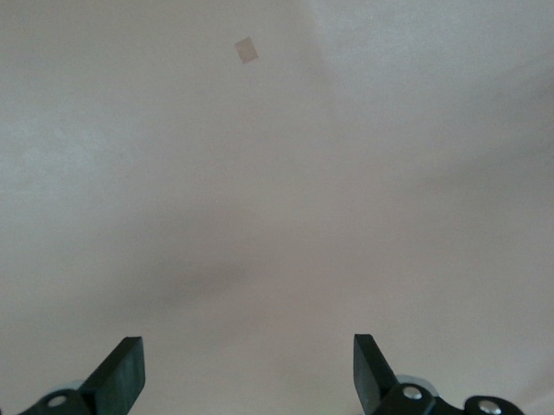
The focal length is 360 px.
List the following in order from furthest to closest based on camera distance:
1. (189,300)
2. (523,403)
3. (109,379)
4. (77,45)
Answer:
(523,403)
(189,300)
(77,45)
(109,379)

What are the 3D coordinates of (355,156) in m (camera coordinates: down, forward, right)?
(-0.075, 0.526, 0.115)

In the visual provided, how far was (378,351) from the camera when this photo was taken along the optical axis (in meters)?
0.130

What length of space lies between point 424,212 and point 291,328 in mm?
282

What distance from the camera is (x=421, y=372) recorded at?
0.612m

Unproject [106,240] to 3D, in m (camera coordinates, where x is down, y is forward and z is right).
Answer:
(0.051, 0.549, -0.266)

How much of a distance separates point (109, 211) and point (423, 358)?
56.8 cm

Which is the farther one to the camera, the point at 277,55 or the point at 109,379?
the point at 277,55

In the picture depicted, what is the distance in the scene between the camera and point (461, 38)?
0.491 metres

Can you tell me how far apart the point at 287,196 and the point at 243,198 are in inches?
2.56

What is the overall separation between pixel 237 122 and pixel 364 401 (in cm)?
43.7

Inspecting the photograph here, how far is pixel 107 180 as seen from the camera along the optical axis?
0.528 meters

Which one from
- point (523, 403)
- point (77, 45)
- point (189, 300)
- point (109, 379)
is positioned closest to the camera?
point (109, 379)

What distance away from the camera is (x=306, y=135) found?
0.518 m

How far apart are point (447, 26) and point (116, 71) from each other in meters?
0.463

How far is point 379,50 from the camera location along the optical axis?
1.616ft

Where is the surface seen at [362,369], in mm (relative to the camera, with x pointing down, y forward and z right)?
(61, 134, 32)

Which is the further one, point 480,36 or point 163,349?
point 163,349

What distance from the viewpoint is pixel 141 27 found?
1.575 feet

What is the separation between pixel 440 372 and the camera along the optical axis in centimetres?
61.2

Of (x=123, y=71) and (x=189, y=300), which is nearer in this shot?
(x=123, y=71)

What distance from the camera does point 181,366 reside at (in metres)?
0.602

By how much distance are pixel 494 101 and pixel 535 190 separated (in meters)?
0.153
